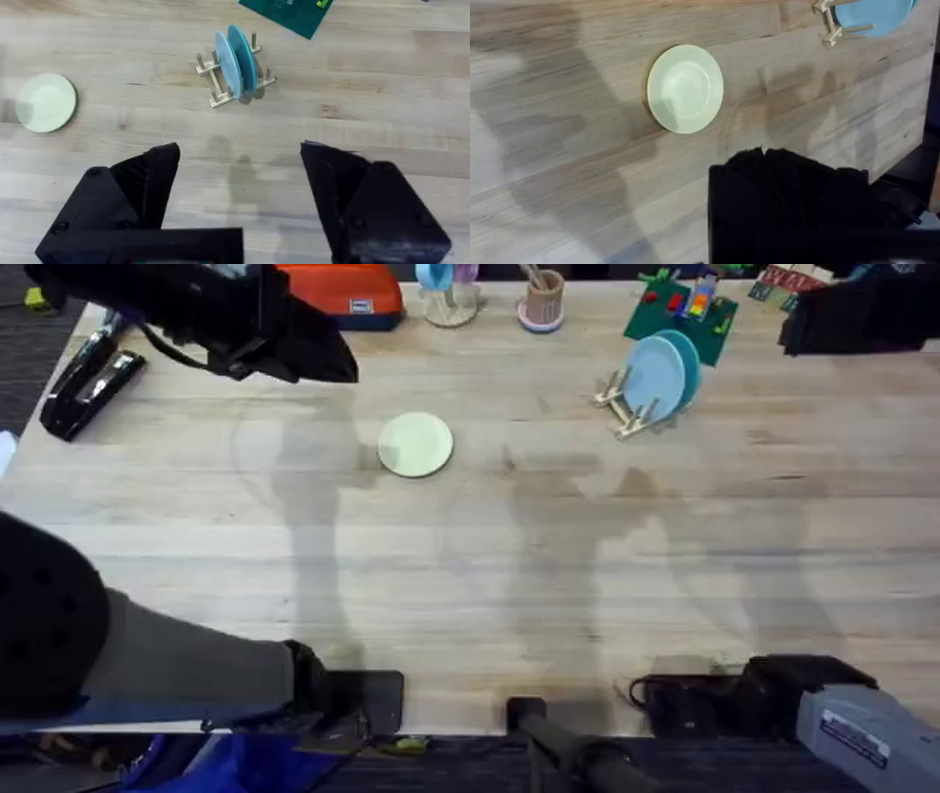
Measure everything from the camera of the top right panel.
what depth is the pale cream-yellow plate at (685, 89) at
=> 0.351 metres.
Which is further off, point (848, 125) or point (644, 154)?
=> Point (848, 125).
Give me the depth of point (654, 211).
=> 0.365 metres.
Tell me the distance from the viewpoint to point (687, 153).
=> 0.377 metres.
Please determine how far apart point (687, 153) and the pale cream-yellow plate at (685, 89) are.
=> 0.091 metres.
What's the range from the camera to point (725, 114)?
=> 0.404 metres.
